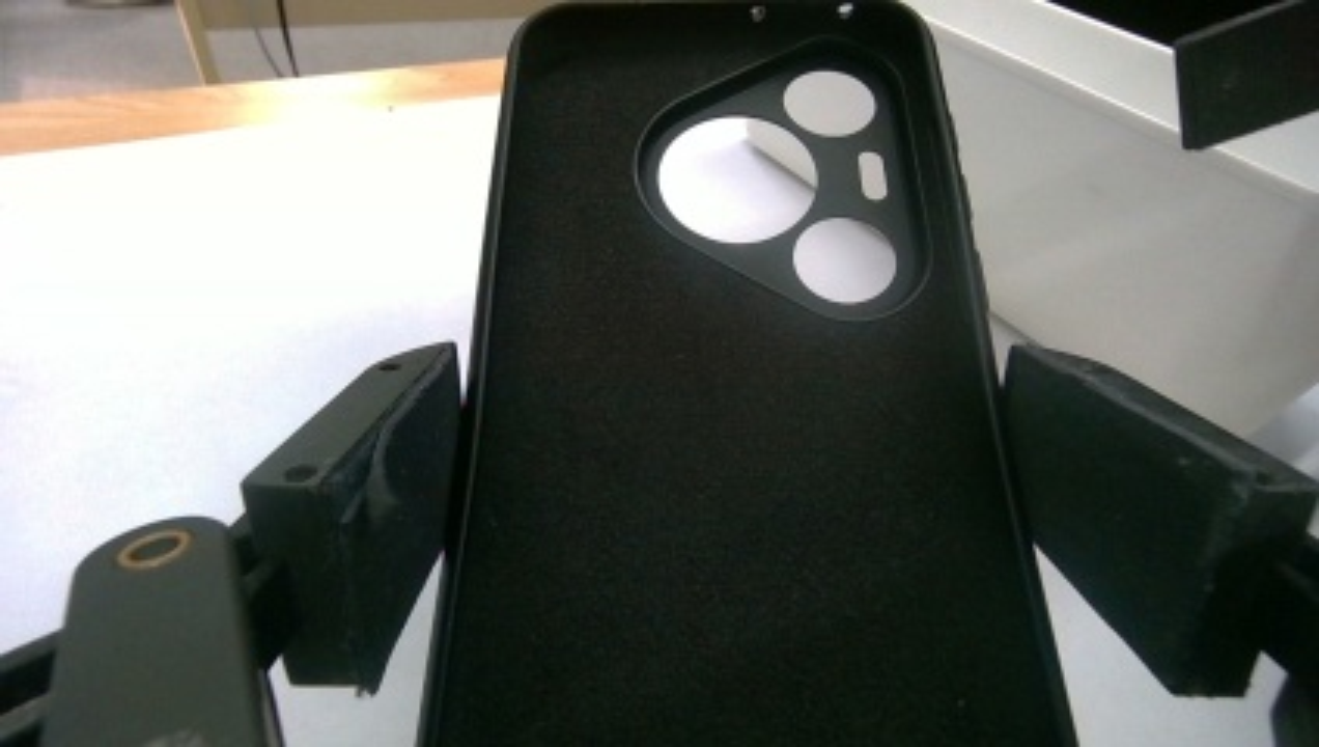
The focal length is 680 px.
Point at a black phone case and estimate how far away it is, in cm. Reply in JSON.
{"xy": [738, 574], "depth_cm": 8.3}
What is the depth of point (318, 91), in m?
0.400
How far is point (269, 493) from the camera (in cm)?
5.9
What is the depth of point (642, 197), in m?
0.109
